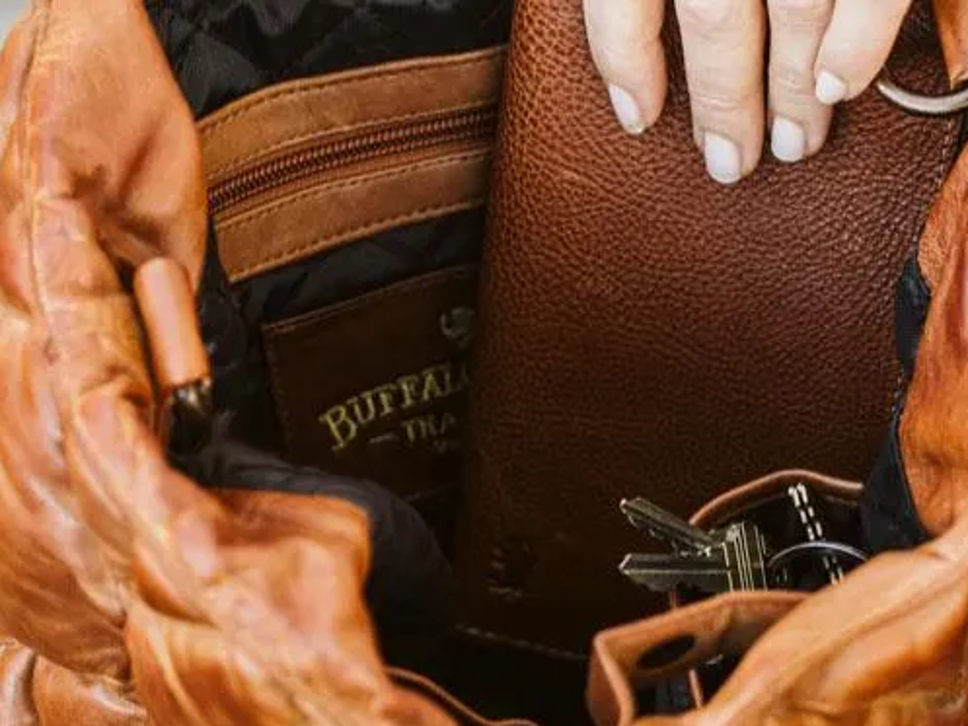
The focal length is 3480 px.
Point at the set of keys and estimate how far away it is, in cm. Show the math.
Position in the image: (739, 549)
Edge pixels: (620, 561), (857, 545)
Size in the image = sqrt((857 - 620)**2 + (561 - 545)**2) = 238 px
Real size ~ 5.5 cm
Distance from the camera = focal length * real size / size in the image = 3480 * 5.5 / 238 = 80.4 cm
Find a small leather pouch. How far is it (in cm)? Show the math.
Position in the image: (672, 306)
Edge pixels: (532, 639), (918, 2)
Size in the image = sqrt((918 - 532)**2 + (639 - 2)**2) = 745 px
Real size ~ 18.4 cm
Distance from the camera = focal length * real size / size in the image = 3480 * 18.4 / 745 = 85.9 cm
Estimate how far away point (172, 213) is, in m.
0.768
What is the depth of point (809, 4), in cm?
77.5
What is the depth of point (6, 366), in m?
0.732
